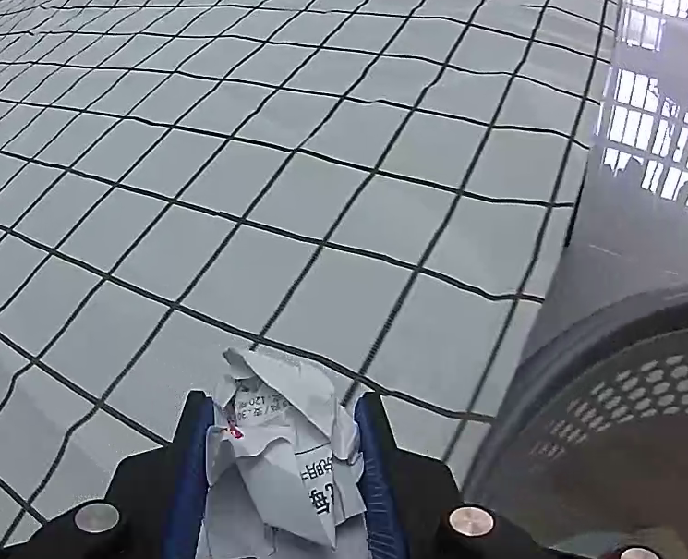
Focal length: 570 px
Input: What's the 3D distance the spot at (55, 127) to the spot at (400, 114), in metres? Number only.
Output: 0.208
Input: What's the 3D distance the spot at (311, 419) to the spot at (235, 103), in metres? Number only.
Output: 0.225
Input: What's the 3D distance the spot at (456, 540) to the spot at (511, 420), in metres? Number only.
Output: 0.128
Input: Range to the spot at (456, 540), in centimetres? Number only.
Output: 7.4
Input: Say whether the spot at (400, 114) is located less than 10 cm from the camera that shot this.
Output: no
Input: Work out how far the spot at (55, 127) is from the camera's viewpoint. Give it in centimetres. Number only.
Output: 30.7
